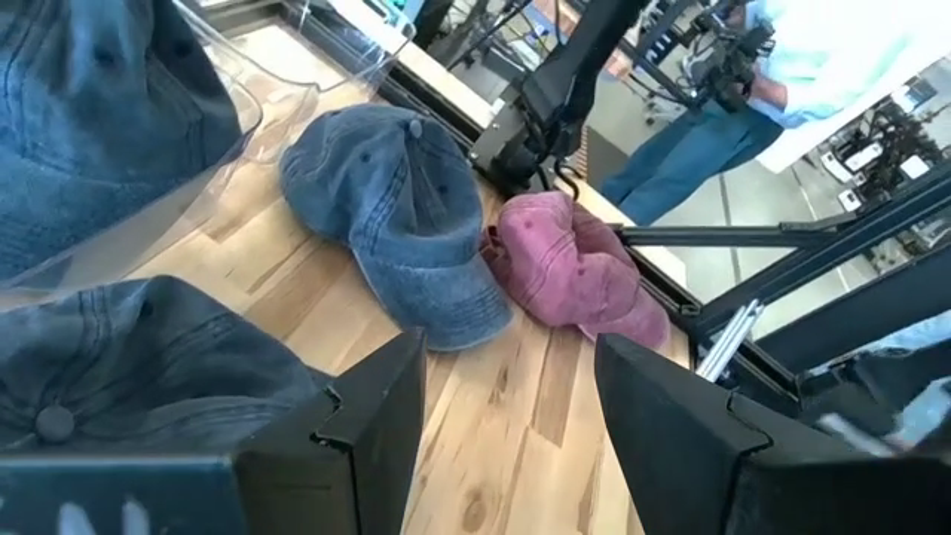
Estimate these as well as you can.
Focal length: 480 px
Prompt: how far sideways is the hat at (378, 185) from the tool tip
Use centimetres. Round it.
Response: 10 cm to the left.

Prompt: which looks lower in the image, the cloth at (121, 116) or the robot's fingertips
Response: The robot's fingertips.

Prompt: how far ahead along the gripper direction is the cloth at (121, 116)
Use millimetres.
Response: 193 mm.

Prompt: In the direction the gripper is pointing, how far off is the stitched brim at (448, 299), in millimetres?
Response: 316 mm.

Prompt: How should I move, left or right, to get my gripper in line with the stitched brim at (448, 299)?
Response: Left.

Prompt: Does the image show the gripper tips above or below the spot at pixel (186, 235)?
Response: Below.

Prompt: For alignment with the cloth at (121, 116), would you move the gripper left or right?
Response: Left.

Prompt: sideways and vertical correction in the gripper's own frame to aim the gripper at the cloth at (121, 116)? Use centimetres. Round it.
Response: 22 cm to the left / 5 cm up.

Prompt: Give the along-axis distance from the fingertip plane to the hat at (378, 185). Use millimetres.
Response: 312 mm.

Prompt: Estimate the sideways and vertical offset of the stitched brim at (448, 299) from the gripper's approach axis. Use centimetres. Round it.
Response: 4 cm to the left / 12 cm down.

